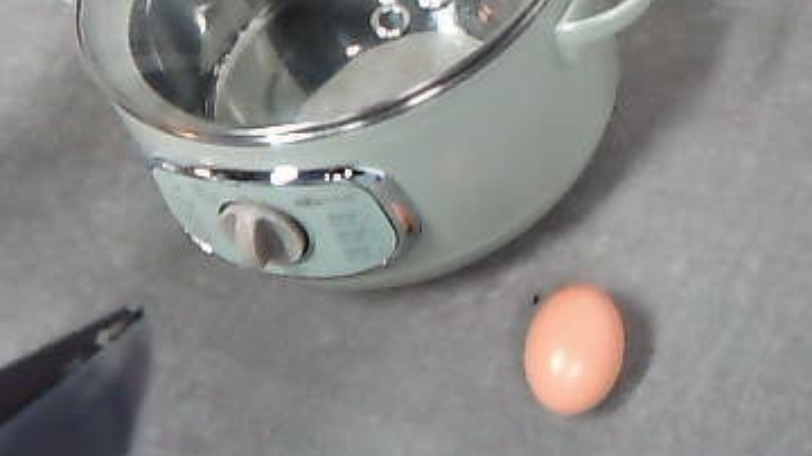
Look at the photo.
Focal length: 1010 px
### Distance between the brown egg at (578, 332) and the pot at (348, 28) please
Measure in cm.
About 22.9 cm

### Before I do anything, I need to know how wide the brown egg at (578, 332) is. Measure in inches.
About 1.7 in

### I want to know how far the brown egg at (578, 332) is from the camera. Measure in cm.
About 43.3 cm

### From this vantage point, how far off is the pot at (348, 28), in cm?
About 56.5 cm

